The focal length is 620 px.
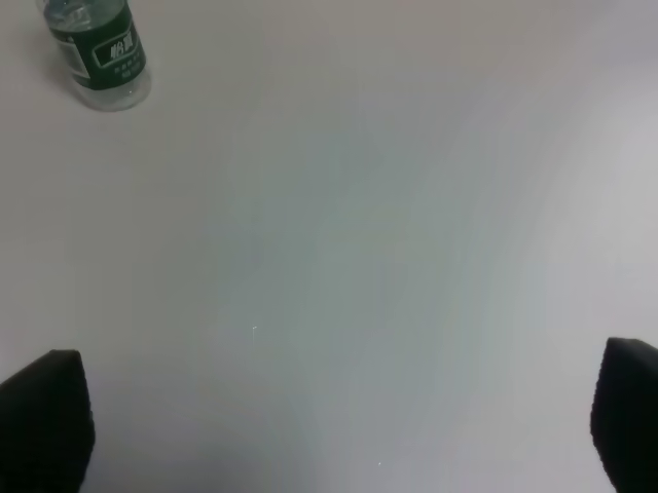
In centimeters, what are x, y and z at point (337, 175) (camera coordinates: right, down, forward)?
(0.4, -5.0, 43.3)

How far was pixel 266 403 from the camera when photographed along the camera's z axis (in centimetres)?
33.4

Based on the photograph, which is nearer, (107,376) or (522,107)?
(107,376)

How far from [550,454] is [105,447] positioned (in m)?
0.224

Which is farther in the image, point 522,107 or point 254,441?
point 522,107

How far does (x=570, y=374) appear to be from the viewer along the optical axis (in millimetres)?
345

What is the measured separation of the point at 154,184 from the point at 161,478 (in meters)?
0.198

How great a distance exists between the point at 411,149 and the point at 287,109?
100 mm

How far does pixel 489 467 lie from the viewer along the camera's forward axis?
12.39 inches

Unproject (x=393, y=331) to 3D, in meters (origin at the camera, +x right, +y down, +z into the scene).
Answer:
(0.036, 0.049, 0.360)

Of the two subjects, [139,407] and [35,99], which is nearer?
[139,407]

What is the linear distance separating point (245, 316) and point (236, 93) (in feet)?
0.651

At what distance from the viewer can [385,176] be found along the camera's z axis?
0.432 metres

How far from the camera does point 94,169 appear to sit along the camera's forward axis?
0.432 m

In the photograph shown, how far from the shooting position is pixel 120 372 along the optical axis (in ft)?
1.123

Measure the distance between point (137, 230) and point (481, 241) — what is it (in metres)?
0.220

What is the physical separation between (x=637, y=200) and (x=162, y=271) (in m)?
0.312

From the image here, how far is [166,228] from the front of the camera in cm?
40.3

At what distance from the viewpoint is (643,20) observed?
0.541 m

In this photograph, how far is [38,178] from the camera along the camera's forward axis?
42.5cm

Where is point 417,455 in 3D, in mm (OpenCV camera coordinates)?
(44, 105, 318)
